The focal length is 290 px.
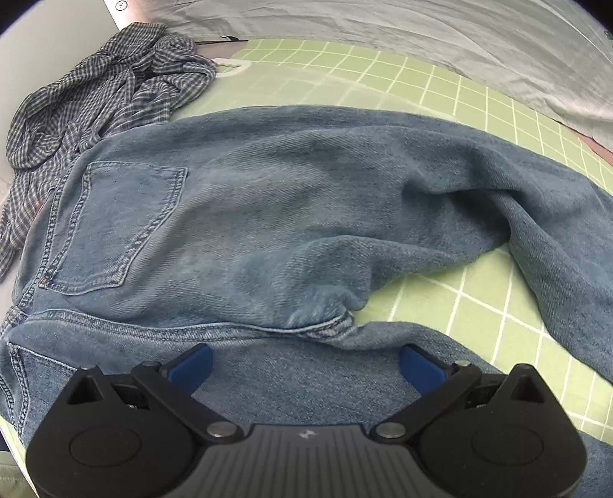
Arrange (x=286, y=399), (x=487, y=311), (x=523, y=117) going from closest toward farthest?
(x=286, y=399)
(x=487, y=311)
(x=523, y=117)

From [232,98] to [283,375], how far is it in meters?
0.298

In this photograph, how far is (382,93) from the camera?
0.251 metres

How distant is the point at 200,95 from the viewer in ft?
0.941

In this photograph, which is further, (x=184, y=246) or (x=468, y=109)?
(x=468, y=109)

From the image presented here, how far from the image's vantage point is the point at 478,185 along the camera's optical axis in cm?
14.8

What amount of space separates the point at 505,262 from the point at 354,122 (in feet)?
0.508

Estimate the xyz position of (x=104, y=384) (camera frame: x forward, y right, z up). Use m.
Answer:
(0.070, -0.064, -0.033)

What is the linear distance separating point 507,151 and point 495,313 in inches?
6.31

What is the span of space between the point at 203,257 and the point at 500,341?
195mm

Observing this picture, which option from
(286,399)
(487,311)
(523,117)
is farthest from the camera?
(523,117)

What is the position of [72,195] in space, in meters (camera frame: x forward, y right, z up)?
(0.197, -0.224, 0.080)

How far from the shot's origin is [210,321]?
0.147 metres

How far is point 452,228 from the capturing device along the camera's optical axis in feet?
0.554

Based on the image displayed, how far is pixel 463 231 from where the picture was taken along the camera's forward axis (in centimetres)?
17.0

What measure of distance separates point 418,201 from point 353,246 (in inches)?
2.29

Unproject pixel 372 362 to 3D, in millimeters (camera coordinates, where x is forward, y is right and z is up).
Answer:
(141, 34, -43)

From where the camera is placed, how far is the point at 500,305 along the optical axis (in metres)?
0.161

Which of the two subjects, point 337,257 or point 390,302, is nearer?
point 337,257

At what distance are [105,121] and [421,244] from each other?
34.6 cm

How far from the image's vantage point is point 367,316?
6.64 inches

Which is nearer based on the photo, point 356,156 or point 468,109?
point 356,156

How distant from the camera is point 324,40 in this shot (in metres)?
0.313
